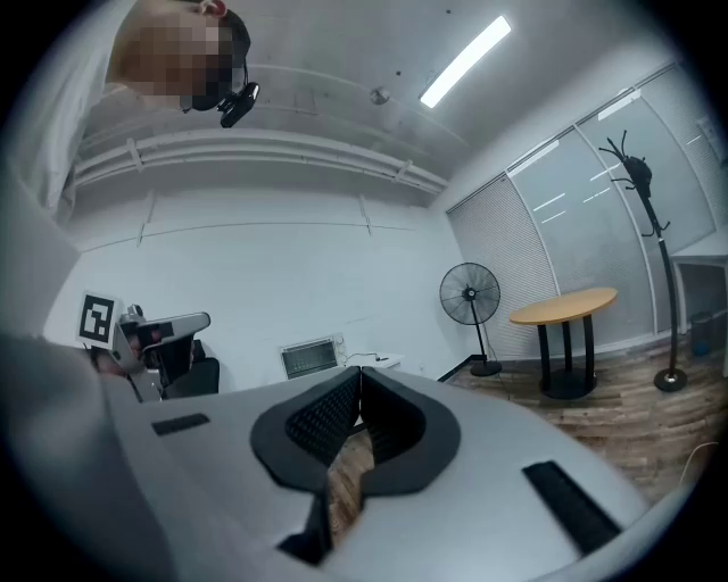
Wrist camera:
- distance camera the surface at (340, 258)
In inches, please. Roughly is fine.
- Estimated at 69 in.
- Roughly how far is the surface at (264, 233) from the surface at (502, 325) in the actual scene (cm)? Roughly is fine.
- Straight line: 300 cm.
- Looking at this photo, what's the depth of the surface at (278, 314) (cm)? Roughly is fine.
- The surface at (278, 314) sits about 135 cm away.
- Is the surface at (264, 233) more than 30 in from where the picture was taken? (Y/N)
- Y
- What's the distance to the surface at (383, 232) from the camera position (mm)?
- Estimated at 2128 mm.
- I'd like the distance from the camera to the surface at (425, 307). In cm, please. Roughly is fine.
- Depth: 209 cm.
